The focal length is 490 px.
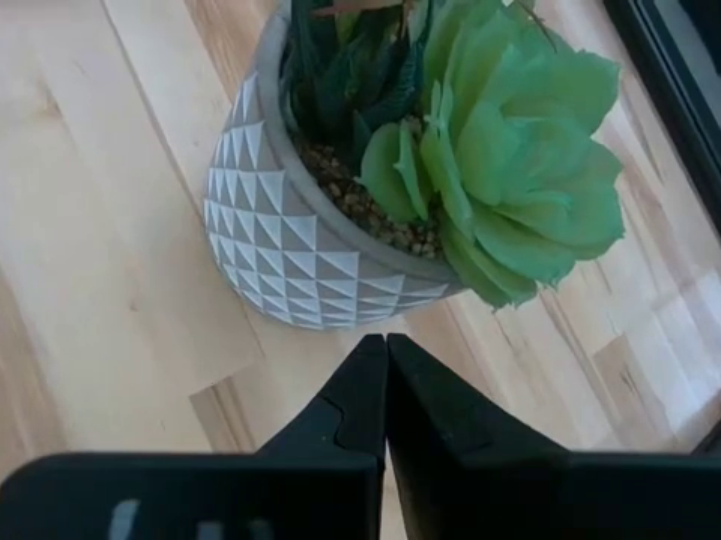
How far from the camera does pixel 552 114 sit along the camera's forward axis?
162mm

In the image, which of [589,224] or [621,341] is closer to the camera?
[589,224]

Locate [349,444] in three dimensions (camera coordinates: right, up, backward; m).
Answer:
(-0.001, -0.022, -0.061)

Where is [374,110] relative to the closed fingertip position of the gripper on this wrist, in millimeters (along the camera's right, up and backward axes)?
(-2, 63, -25)

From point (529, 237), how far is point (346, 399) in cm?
10.2

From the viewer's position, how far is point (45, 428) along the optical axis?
0.680 ft

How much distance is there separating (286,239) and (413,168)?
0.06 meters

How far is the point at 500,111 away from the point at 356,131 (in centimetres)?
4.8

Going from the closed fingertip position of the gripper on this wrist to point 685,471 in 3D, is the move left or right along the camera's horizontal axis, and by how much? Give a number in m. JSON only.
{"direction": "right", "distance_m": 0.017}

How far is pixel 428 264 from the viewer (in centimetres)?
16.2

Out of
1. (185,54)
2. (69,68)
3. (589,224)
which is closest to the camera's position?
(589,224)

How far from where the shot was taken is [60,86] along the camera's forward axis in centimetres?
24.4

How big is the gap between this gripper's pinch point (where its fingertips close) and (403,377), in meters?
0.03

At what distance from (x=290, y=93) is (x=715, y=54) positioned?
8.898 feet

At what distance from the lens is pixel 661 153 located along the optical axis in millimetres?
464

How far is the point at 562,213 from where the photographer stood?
0.512 ft

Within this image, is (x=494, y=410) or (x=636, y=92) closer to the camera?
(x=494, y=410)

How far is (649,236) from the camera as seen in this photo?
1.403 ft

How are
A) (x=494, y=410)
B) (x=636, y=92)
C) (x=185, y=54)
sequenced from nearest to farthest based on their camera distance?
(x=494, y=410) → (x=185, y=54) → (x=636, y=92)

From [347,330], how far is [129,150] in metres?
0.15

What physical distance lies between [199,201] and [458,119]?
16.5cm

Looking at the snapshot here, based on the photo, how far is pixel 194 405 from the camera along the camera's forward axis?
0.24 metres

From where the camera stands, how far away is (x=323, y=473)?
0.04 meters

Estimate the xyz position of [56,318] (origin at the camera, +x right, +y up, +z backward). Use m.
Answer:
(-0.140, -0.022, -0.219)

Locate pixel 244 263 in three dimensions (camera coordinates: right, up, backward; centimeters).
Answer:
(-5.1, 0.3, -21.5)

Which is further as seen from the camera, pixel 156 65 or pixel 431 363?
pixel 156 65

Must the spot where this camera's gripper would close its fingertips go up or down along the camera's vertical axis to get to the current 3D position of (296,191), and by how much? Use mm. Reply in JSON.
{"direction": "up", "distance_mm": 44}
